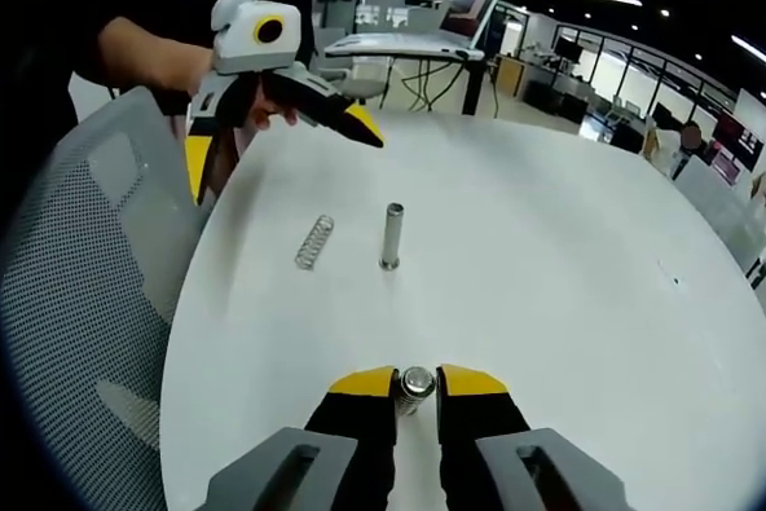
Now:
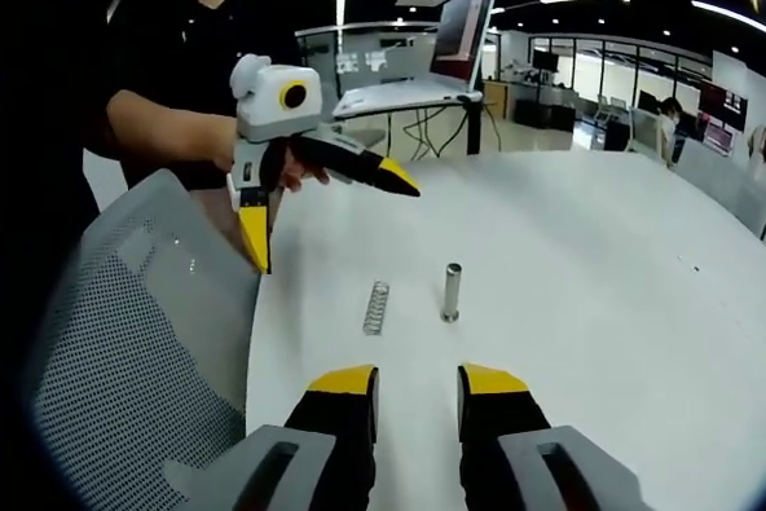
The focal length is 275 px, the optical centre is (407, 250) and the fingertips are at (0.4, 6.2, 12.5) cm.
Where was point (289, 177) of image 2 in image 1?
[259, 114]
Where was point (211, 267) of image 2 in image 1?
[169, 187]
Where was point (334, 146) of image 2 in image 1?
[305, 87]
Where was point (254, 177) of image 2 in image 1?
[211, 108]
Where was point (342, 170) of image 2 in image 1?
[308, 111]
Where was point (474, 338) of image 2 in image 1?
[411, 291]
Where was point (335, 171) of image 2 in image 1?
[302, 112]
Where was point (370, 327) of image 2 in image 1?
[304, 260]
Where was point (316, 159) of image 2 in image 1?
[285, 98]
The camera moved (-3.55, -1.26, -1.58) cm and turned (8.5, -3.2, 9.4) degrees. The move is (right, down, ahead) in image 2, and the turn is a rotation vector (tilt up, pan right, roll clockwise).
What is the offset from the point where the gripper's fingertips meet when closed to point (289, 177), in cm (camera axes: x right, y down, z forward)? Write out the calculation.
Match in image 1: (259, 114)
Lens distortion: too large to triangulate
Depth ≈ 24.8 cm
Right of the camera ≈ -11.8 cm
Down from the camera ≈ -7.2 cm
From the fingertips = (right, down, depth) − fingertips = (-11.8, -7.2, 24.8) − (0.4, 6.2, 12.5) = (-12.2, -13.4, 12.3) cm
Would closing now pinch that exact spot? no
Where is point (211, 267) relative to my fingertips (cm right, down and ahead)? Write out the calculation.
Match in image 1: (169, 187)
Lens distortion: too large to triangulate
Depth ≈ 22.7 cm
Right of the camera ≈ -19.9 cm
Down from the camera ≈ 1.7 cm
From the fingertips = (right, down, depth) − fingertips = (-19.9, 1.7, 22.7) − (0.4, 6.2, 12.5) = (-20.3, -4.5, 10.2) cm
Would closing now pinch that exact spot? no
